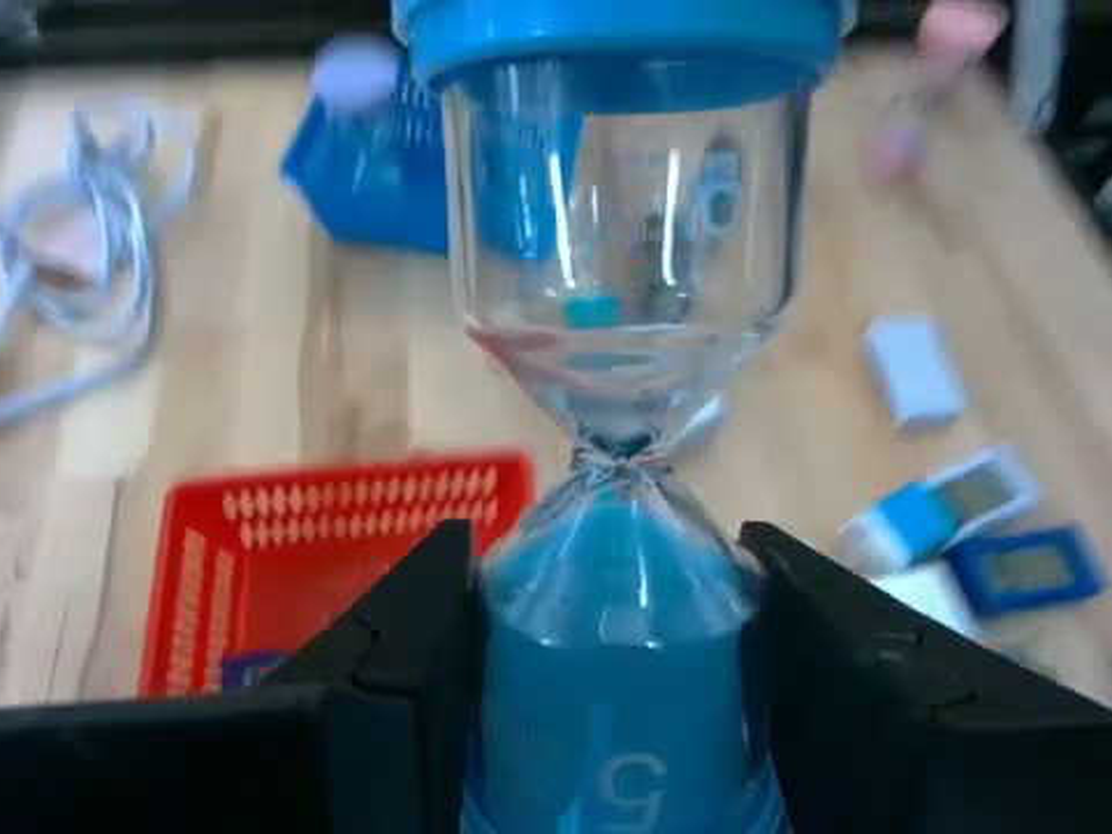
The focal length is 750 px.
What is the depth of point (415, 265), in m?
0.449
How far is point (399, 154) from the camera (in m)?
0.416
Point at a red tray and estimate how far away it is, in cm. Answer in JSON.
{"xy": [281, 540], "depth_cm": 34.7}
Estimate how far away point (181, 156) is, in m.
0.478
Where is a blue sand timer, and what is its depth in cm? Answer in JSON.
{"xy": [626, 320], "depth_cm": 7.8}
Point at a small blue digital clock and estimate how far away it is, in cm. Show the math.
Pixel: (1027, 571)
Edge pixels: (1018, 537), (1030, 608)
Size in pixels = √((1030 - 1018)² + (608 - 537)²) = 72 px
Physical size ≈ 3.4 cm
Distance = focal length × physical size / size in pixels = 750 × 3.4 / 72 = 35.4 cm
